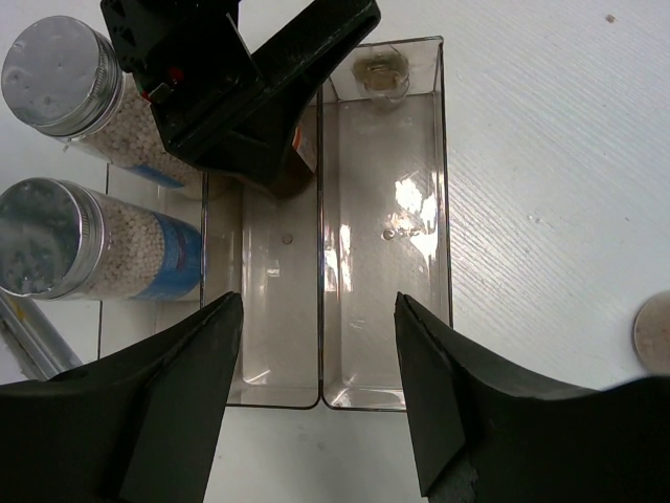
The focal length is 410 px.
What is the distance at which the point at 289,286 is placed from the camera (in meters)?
0.32

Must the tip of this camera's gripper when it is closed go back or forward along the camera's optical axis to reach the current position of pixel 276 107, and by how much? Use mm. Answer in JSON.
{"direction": "forward", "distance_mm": 38}

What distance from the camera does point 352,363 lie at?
0.30 meters

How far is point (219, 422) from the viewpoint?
123mm

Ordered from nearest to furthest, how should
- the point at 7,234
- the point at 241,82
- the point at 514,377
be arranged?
the point at 514,377
the point at 241,82
the point at 7,234

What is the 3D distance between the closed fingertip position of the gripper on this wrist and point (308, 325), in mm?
168

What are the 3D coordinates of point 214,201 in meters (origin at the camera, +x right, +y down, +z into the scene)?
(-0.085, -0.039, 0.287)

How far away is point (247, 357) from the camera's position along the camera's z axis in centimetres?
32.0

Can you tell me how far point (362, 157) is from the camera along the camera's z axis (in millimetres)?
319

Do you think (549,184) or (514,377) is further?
(549,184)

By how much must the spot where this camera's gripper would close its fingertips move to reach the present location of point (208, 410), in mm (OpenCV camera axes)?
(-29, 25, -37)

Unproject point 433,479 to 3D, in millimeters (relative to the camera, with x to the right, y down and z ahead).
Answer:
(23, 51, 93)

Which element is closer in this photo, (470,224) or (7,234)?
(7,234)

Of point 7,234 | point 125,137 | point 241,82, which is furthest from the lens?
point 125,137

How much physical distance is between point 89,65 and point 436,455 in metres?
0.22

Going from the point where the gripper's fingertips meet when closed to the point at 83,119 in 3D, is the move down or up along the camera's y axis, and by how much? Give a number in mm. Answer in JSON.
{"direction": "up", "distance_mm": 84}

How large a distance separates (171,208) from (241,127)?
0.19 m

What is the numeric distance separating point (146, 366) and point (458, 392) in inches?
2.40

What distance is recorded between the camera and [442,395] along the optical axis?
8.7cm

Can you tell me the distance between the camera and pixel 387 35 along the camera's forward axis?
1.072 feet

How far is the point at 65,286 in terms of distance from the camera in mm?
187

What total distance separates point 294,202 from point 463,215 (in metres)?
0.13

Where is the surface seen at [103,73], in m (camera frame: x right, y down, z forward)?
(-0.111, -0.088, 0.194)

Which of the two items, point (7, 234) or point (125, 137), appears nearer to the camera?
point (7, 234)

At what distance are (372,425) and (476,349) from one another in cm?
22.6

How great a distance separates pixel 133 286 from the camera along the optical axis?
22.8cm

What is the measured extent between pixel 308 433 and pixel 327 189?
0.18 m
